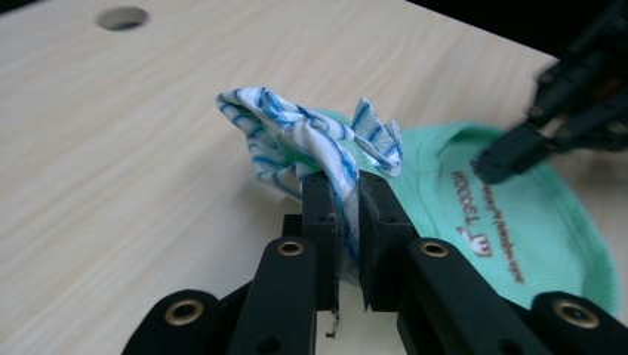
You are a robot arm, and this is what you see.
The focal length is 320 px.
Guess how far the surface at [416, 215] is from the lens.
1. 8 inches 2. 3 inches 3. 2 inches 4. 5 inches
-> 1. 8 inches
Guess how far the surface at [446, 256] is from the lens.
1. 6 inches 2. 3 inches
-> 2. 3 inches
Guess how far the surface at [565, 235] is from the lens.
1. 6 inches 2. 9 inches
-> 2. 9 inches
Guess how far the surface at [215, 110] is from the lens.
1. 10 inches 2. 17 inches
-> 1. 10 inches
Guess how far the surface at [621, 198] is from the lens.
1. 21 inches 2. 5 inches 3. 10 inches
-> 3. 10 inches
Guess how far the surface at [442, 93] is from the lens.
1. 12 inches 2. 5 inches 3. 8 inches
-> 1. 12 inches
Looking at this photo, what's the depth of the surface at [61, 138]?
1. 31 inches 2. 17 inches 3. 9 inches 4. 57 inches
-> 3. 9 inches
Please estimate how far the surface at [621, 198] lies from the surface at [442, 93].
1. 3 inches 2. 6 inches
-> 2. 6 inches
